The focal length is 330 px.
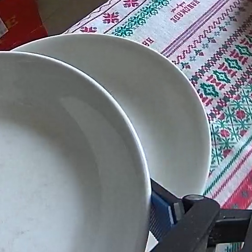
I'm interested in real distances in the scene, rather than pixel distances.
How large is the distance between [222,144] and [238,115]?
2.7 centimetres

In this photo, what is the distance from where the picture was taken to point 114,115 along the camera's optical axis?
143mm

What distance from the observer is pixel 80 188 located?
149mm

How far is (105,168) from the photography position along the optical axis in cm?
14.4

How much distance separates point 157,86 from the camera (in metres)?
0.217

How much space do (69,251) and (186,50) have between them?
192 mm

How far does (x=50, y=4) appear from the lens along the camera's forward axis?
120.6cm

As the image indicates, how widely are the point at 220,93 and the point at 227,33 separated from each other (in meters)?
0.066

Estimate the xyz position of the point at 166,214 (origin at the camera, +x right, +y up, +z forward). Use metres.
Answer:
(0.014, -0.029, 0.108)

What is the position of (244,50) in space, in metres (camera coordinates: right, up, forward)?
(0.102, 0.061, 0.265)

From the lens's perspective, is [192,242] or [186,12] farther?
[186,12]

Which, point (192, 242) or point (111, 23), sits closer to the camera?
point (192, 242)

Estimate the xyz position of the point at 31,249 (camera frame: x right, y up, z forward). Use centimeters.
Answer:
(-4.1, -5.7, 14.0)

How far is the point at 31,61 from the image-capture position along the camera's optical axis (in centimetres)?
16.1

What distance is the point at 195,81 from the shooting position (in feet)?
0.829

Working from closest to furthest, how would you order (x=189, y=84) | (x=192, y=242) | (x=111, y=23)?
(x=192, y=242) → (x=189, y=84) → (x=111, y=23)

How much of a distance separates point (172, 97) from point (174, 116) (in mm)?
12

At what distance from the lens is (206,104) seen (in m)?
0.242

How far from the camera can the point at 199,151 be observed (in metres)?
0.184

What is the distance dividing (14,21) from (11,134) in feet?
2.160

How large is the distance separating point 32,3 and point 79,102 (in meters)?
0.680

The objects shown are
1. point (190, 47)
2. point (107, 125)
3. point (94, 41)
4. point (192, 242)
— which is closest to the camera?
point (192, 242)

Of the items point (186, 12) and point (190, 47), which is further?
point (186, 12)
